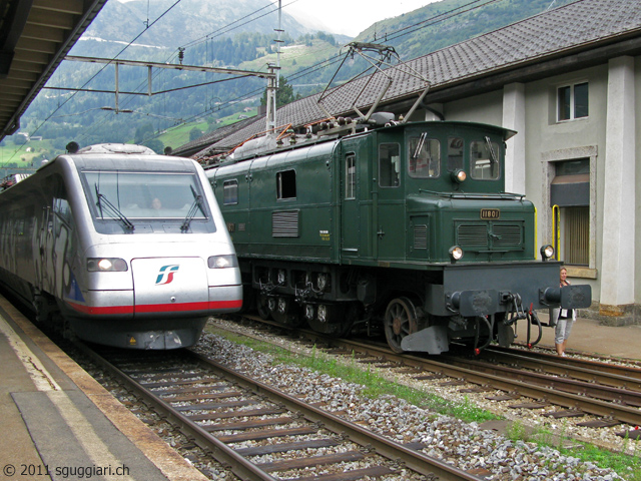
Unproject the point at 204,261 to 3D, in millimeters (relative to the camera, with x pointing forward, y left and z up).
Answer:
(8203, 1496, -266)

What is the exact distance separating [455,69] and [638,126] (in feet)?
18.6

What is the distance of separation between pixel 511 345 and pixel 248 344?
4593 millimetres

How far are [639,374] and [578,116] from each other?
26.5 ft

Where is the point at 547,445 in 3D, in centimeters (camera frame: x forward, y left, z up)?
(558, -200, -180)

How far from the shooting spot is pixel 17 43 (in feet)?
36.2

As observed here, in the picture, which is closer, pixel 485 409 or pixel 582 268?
pixel 485 409

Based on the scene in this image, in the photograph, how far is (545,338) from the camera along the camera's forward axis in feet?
40.3

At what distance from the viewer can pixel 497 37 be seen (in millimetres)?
19438

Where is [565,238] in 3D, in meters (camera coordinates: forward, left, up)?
(15.45, -5.96, 0.04)

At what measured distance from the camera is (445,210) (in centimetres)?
900

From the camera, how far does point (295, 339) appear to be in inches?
475

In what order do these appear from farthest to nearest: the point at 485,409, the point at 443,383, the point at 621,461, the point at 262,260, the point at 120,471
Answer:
the point at 262,260, the point at 443,383, the point at 485,409, the point at 621,461, the point at 120,471

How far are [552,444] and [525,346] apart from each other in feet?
18.2

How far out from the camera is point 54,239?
30.3 feet

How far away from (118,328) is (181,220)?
5.40 ft

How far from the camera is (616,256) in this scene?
13602mm

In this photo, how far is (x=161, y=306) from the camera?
305 inches

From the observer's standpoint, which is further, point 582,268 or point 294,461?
point 582,268

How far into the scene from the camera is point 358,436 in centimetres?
575

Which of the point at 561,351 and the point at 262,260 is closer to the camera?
the point at 561,351

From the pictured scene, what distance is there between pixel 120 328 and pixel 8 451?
3672 millimetres

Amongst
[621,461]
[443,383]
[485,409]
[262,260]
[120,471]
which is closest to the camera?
[120,471]
